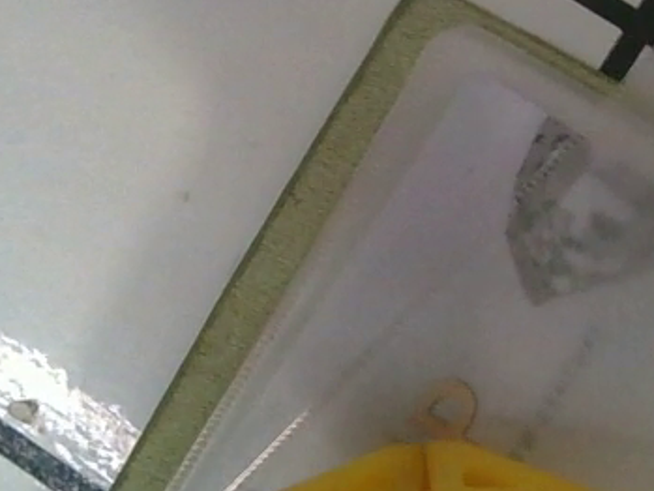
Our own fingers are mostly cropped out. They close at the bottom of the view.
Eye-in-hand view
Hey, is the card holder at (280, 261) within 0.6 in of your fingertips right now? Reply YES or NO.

NO.

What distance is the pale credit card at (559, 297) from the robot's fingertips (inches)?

Roughly 1.2 in.

